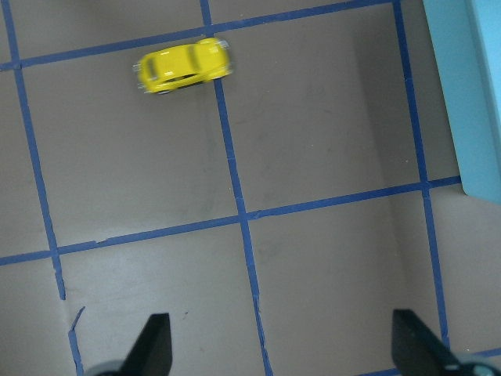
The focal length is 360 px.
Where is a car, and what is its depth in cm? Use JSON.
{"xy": [178, 66], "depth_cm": 42.7}
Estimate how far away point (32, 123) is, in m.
0.46
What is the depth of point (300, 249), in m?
0.47
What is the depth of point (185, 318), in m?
0.48
